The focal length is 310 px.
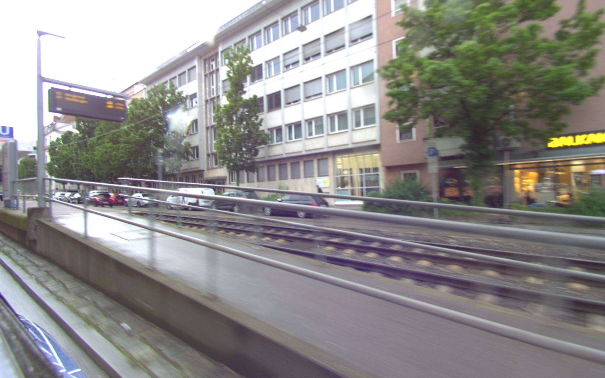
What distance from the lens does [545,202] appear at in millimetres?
16294

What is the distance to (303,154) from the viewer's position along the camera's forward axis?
2610 centimetres

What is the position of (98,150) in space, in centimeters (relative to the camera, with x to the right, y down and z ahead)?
(-2457, -448, 3880)

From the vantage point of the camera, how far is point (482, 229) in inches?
533

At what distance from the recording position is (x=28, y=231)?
6789 mm

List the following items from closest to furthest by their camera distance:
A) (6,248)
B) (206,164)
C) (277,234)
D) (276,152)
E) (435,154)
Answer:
1. (6,248)
2. (277,234)
3. (435,154)
4. (276,152)
5. (206,164)

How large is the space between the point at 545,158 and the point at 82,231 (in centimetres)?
1857

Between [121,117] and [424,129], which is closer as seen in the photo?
[121,117]

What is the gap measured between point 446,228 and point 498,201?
6424 mm

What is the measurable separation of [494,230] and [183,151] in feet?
98.0

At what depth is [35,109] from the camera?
23.6ft

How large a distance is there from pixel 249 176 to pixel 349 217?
1567cm

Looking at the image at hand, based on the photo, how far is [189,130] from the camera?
3337cm

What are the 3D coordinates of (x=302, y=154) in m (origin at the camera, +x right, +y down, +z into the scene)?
(0.35, -2.69, 26.25)

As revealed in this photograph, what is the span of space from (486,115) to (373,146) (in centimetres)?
963

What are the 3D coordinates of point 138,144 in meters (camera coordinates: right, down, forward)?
(-16.33, -4.31, 32.27)

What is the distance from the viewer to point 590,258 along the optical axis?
704 cm

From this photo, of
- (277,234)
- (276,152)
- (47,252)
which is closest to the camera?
(47,252)

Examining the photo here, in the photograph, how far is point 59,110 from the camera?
24.0 feet

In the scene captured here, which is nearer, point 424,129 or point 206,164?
point 424,129

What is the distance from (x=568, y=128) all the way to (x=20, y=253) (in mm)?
18745

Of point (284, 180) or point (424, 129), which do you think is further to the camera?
point (284, 180)

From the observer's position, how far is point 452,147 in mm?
17239
